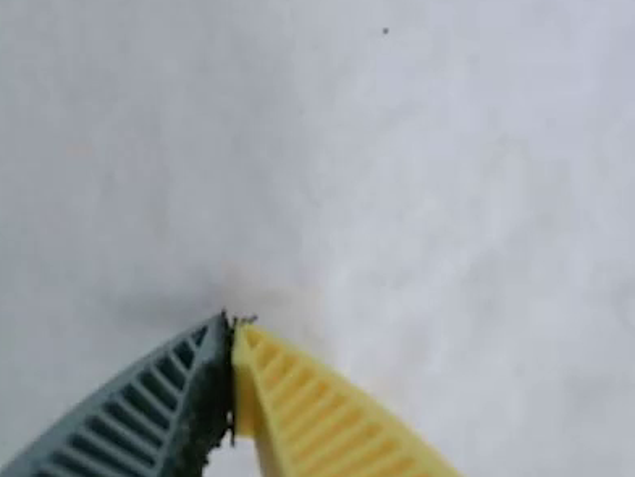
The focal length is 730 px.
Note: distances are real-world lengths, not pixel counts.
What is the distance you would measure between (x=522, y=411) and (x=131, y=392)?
0.071 meters

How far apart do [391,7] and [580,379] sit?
7.3 centimetres

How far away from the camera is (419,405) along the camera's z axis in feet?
0.435

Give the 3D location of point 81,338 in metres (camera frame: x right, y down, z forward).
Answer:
(-0.041, 0.017, 0.125)

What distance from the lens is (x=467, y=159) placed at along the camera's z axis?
0.125 meters

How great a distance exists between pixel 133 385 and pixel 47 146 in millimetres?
43

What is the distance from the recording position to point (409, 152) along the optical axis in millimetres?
124

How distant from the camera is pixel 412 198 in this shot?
0.125 metres

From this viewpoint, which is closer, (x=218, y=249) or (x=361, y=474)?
(x=361, y=474)

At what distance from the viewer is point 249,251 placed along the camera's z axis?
12.4cm

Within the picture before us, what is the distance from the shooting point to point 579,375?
0.134 meters

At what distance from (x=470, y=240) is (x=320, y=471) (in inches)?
1.99

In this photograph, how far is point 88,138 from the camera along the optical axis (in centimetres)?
11.8

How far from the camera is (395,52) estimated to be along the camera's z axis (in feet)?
0.394

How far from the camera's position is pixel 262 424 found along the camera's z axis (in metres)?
0.108

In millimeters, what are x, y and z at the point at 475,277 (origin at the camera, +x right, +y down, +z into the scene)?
(27, 7, 129)

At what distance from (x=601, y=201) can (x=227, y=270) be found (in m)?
0.065

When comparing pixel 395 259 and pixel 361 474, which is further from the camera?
pixel 395 259

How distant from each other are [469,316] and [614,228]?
0.095 ft

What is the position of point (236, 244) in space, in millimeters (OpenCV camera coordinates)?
(-14, 1, 124)
